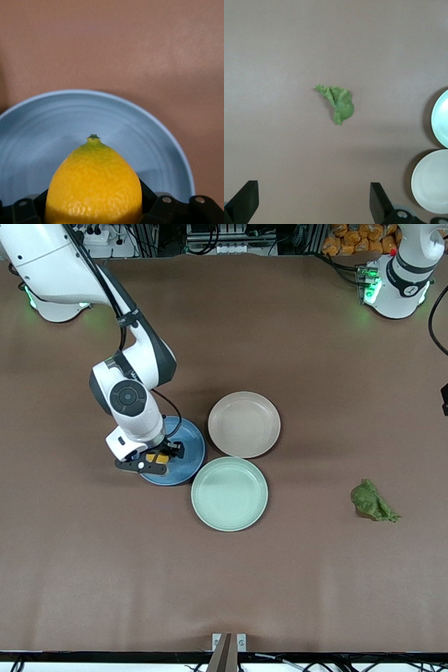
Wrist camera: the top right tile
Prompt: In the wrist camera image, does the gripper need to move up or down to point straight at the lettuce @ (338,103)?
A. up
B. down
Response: A.

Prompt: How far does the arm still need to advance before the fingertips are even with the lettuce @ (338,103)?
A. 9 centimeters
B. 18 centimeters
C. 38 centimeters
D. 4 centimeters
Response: C.

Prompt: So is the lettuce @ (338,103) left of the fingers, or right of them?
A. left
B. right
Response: B.

